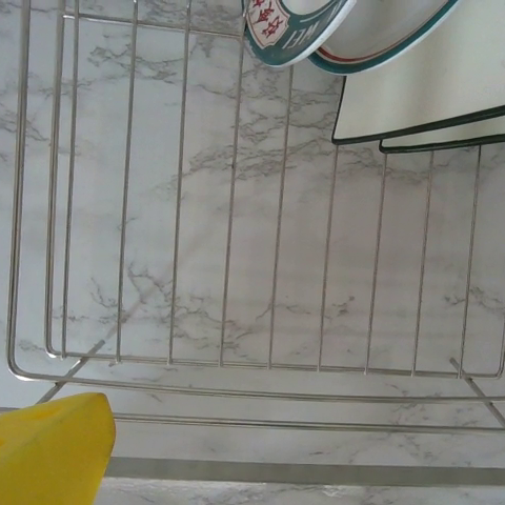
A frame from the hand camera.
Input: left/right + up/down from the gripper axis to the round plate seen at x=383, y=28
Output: 0.029 m to the right / 0.088 m up.
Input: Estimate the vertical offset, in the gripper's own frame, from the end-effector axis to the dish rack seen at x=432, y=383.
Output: 0.129 m down.
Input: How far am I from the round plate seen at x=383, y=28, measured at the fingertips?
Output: Around 0.170 m.
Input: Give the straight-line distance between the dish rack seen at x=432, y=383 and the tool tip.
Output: Around 0.218 m.
